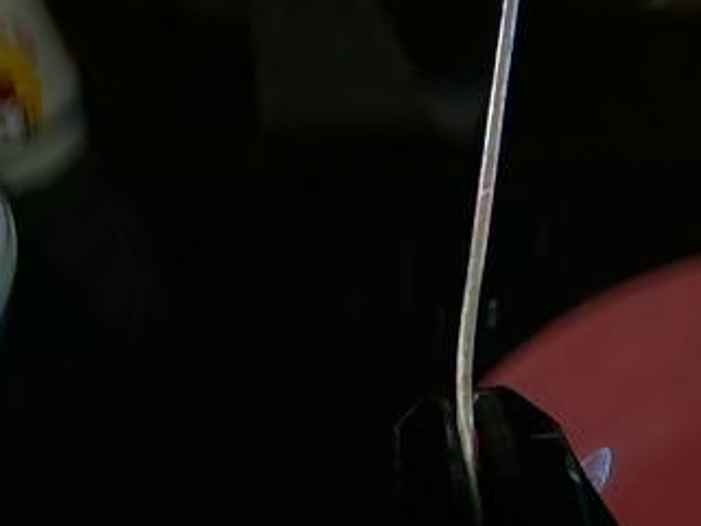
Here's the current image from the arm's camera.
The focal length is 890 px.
**How far does the spot at pixel (424, 134) sit from the spot at pixel (284, 238)? Use mm. Just the number.**
68

**Range to the spot at pixel (284, 238)? Use mm. Just the number.**
318

**How much distance separates the camera from the spot at pixel (16, 3)? Use mm. Just the number.**
377

**Please report the distance between the lens and the spot at pixel (424, 134). Use mm. Just the number.**
336

**Find out if the spot at pixel (293, 25) is farther than 150mm from the camera**
Yep

**How far is the spot at pixel (697, 306) away from the spot at pixel (293, 25)? Use mm. Just the number.**
172

**Order the spot at pixel (627, 433) and the spot at pixel (42, 263) by distance to the camera: which is closest?**
spot at pixel (627, 433)

